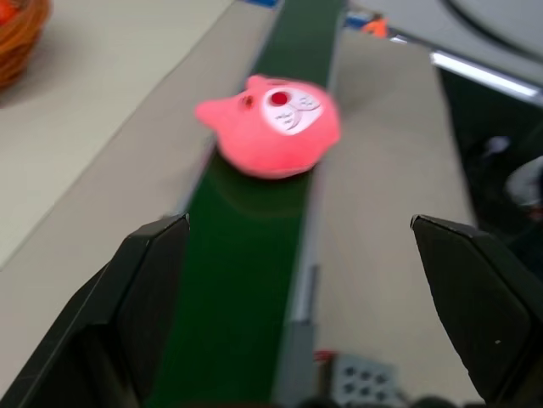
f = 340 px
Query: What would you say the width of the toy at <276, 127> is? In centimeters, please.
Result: 8.3 cm
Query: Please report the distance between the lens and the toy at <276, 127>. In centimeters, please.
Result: 20.8 cm
